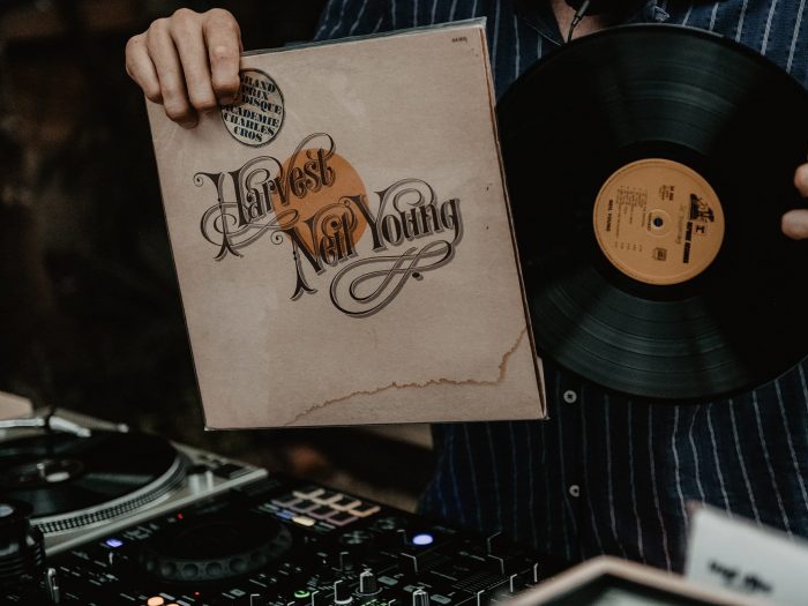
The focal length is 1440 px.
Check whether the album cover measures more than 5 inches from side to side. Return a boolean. true
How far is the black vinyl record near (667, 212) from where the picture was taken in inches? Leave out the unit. 45.7
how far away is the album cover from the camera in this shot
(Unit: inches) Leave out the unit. 46.1
